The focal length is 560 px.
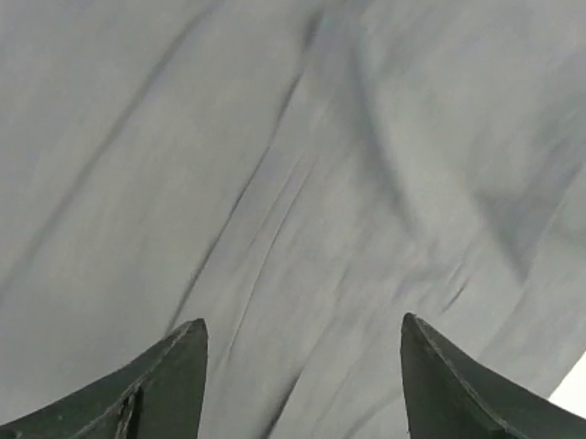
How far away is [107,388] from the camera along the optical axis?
3.74 inches

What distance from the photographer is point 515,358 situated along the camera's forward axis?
0.923ft

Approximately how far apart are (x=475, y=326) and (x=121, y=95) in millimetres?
208

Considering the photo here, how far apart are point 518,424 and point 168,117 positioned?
0.757 ft

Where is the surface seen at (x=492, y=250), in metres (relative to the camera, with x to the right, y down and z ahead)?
(0.102, 0.016, 0.281)

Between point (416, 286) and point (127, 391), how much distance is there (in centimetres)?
20.5

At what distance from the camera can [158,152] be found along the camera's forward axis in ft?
0.893

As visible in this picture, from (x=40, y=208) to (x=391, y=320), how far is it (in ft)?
0.580

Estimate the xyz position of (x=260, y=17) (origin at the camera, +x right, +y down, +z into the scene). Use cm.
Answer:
(-1.6, -9.9, 28.2)

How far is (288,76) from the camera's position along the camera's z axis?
271mm

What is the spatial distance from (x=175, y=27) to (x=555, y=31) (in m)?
0.193

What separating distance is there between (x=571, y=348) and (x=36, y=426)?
28.1 cm

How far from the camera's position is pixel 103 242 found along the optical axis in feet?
0.874

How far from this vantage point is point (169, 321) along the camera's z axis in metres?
0.267

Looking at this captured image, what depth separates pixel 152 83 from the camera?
27.4cm

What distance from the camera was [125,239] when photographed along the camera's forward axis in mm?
268

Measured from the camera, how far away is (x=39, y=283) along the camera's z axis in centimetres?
26.2

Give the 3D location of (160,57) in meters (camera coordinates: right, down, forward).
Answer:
(-0.064, -0.077, 0.275)
